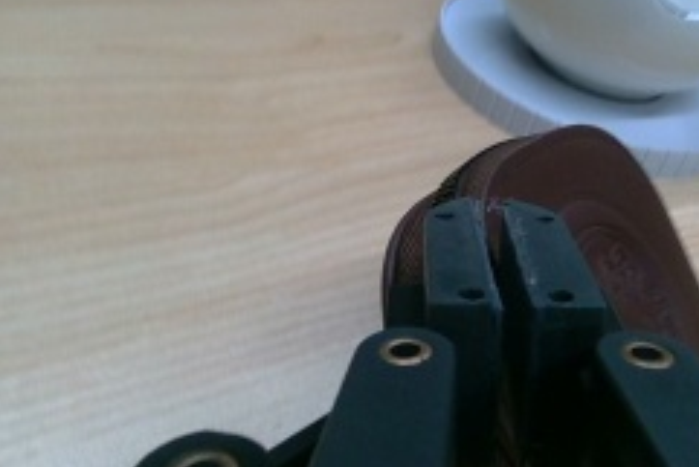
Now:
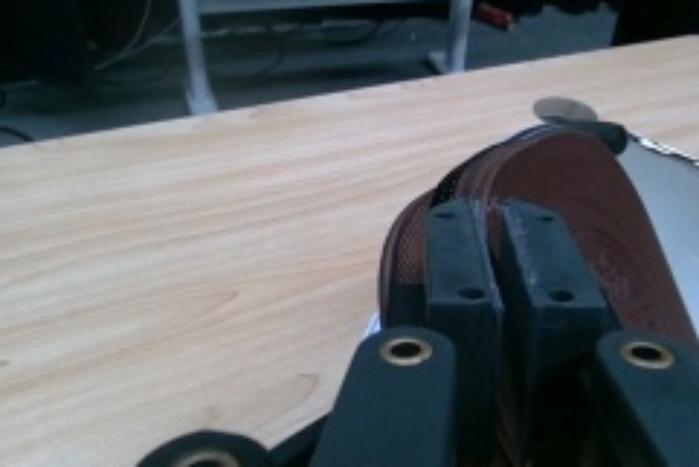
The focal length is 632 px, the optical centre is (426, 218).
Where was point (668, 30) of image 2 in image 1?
out of view
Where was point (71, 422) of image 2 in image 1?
[203, 27]
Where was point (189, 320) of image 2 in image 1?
out of view
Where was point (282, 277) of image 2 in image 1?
out of view
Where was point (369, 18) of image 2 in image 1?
out of view
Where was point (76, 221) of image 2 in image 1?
out of view
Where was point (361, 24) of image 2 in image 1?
out of view
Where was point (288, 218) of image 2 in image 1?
out of view
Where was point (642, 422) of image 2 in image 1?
on the gripper
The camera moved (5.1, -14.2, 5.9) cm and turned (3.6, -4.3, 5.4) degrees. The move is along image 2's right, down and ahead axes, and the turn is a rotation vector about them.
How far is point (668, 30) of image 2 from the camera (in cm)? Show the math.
Same point in image 1: out of view, so can't triangulate
Estimated depth ≈ 144.2 cm
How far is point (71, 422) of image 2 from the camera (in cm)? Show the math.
Same point in image 1: (203, 27)
Lens distortion: small
Without the rotation = (203, 27) rotated by (-3.6, 4.3, -5.4) degrees = (244, 92)
Disparity in y = 92 - 422 = -330 px
Pixels from centre = 92 - 218 = -126 px
Depth = (focal length · move down - pixels from centre · move ahead) / disparity = (632 · (-14.2) - (-126) · 5.9) / (-330) = (-8974.4 - (-743.4)) / (-330) = -8231 / (-330) = 24.9 cm
